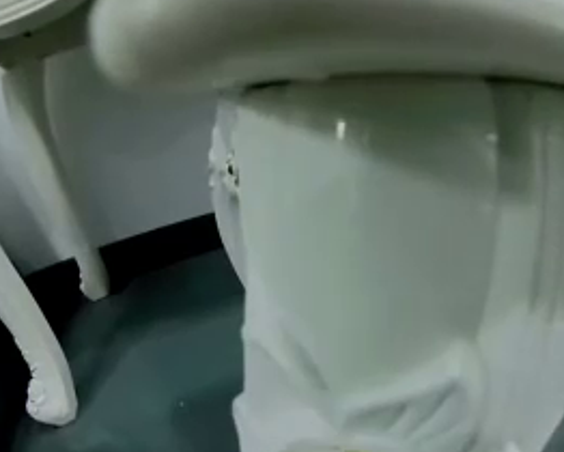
| distance camera to the point at x=95, y=435 | 39.7 cm |
| measured depth of the point at x=149, y=151 | 57.0 cm |
| the point at x=229, y=336 depth estimate | 47.9 cm |
| the point at x=194, y=311 z distance from camera | 54.2 cm |
| the point at x=125, y=444 camera range | 37.8 cm |
